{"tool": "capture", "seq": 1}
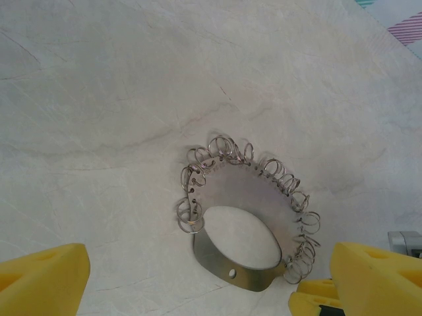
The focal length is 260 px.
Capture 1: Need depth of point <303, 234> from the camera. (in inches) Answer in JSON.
{"result_in": 12.3}
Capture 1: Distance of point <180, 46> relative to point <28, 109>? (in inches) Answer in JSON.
{"result_in": 5.5}
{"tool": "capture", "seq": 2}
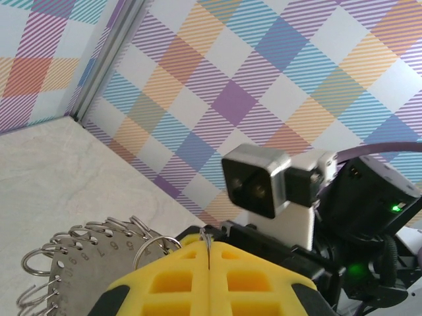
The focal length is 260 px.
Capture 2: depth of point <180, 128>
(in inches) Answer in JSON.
{"result_in": 28.6}
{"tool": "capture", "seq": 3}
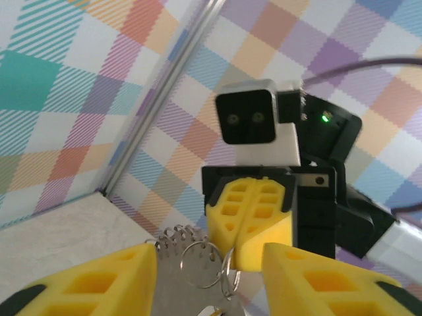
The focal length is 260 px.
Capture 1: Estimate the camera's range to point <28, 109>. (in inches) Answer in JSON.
{"result_in": 6.9}
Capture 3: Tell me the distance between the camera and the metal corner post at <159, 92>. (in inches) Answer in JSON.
{"result_in": 28.6}
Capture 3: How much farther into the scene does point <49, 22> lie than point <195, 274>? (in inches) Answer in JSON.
{"result_in": 8.7}
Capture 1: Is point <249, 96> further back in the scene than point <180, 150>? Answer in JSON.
{"result": true}
